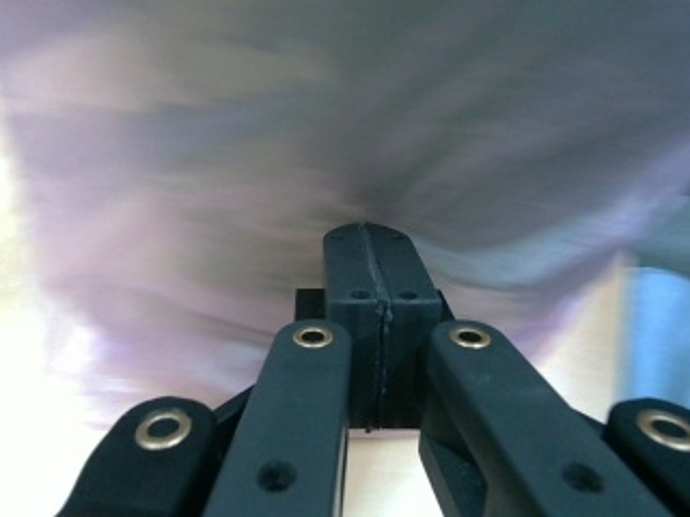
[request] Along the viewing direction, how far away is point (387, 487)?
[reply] ~6.6 inches
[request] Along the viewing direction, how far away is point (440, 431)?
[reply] ~3.1 inches
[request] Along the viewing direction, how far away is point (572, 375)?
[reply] ~8.2 inches
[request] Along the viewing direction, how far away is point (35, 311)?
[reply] ~8.0 inches
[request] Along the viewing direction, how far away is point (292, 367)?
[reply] ~2.7 inches
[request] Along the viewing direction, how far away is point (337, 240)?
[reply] ~4.6 inches
